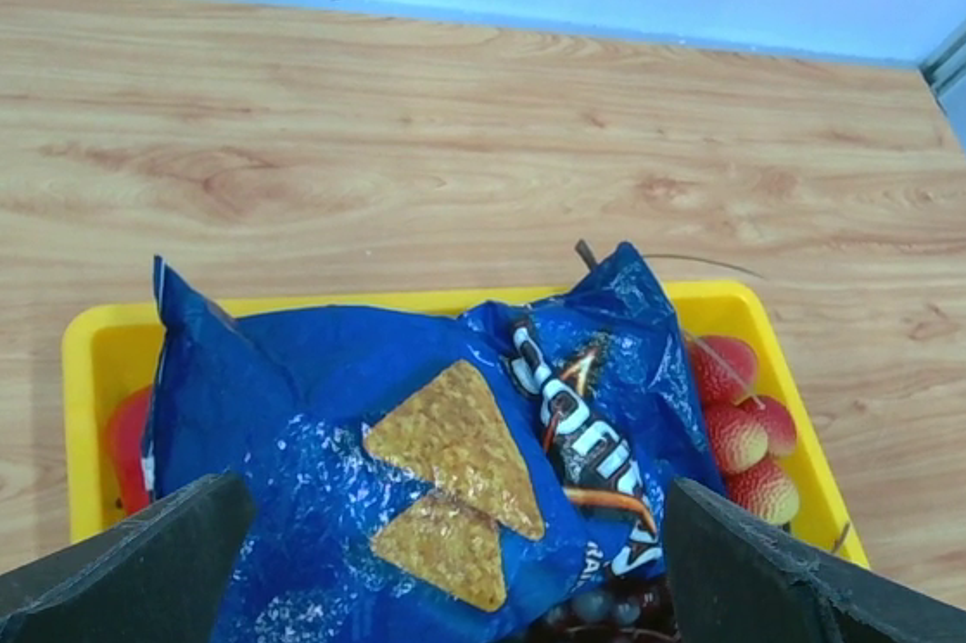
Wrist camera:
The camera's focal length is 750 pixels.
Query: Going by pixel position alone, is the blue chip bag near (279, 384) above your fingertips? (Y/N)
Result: Y
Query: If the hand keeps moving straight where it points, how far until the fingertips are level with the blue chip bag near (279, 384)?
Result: approximately 9.2 centimetres
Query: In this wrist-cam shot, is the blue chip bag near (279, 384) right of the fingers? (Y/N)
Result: N
